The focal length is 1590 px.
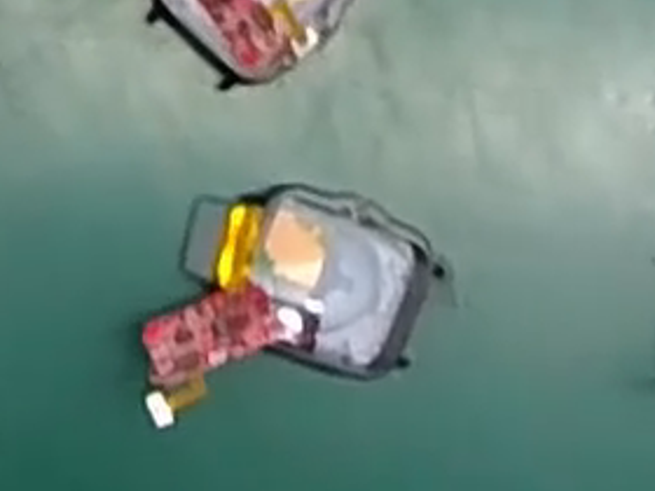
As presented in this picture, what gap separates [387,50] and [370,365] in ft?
0.243

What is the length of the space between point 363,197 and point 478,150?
0.100 ft

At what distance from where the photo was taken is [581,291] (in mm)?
389

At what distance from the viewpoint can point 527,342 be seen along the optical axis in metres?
0.389

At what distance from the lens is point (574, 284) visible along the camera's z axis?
389mm

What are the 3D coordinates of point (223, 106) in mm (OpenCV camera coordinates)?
(-24, -32, 368)

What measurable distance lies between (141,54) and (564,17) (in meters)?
0.101

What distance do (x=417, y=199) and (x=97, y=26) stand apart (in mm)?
86

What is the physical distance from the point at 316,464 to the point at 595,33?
0.122 meters

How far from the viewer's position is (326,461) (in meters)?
0.379

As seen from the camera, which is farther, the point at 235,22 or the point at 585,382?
the point at 585,382

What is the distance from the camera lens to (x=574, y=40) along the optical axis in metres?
0.383

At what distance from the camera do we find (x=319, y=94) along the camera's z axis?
14.67 inches

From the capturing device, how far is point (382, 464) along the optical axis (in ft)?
1.257

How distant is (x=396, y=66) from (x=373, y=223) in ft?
0.123

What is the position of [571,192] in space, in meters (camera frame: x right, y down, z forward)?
(0.058, -0.013, 0.385)

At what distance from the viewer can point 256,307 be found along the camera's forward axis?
0.361m

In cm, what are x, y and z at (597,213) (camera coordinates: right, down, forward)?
(6.5, -0.8, 38.7)

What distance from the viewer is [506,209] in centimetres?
38.3

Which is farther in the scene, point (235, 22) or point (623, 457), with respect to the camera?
point (623, 457)
